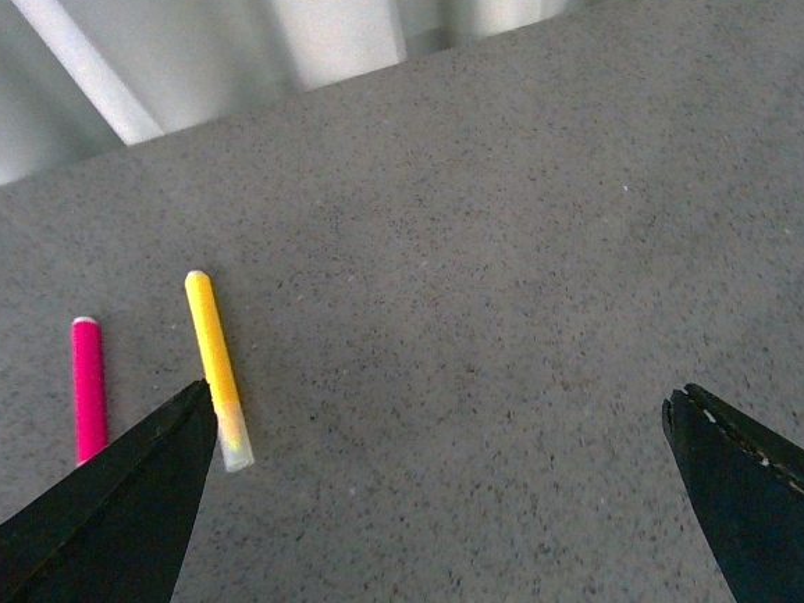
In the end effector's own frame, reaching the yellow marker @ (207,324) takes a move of 121 mm left, 131 mm down and 210 mm forward.
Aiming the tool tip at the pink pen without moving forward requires 193 mm left and 175 mm down.
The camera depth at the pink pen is 343 mm.
